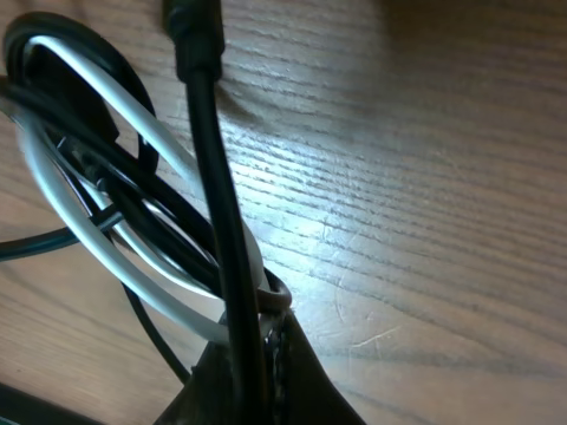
pixel <312, 246> distance to camera: 16.0 cm
pixel <167, 74> distance to camera: 13.4 cm
pixel <56, 370> distance to camera: 26.5 cm
pixel <89, 318> distance to camera: 22.1 cm
pixel <435, 351> distance to camera: 17.6 cm
pixel <326, 135> distance to camera: 13.4 cm
distance from pixel <435, 351> to pixel <326, 135>: 11.1 cm
